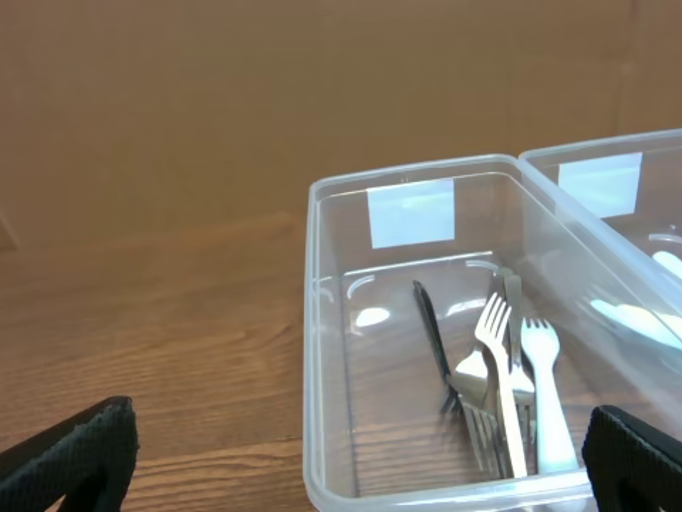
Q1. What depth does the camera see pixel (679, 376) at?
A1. 22.4 cm

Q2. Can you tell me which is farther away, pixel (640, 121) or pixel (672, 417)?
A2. Pixel (640, 121)

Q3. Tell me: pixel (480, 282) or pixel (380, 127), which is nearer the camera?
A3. Pixel (480, 282)

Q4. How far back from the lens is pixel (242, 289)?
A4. 46.7 cm

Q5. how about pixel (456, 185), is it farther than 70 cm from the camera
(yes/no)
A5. No

